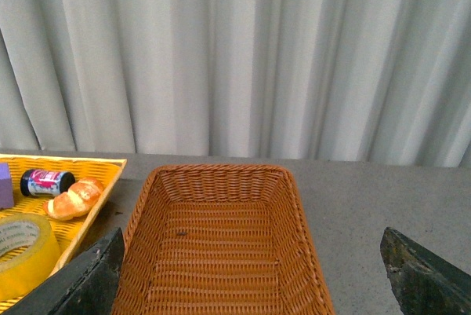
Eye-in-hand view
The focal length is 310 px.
The end effector points straight at the basket located at (x=221, y=271) after shifting 0.3 inches to the left and 10.4 inches down.
Counting only the direction the gripper points, the basket located at (x=221, y=271) is ahead of the jaw tips by 8.5 inches.
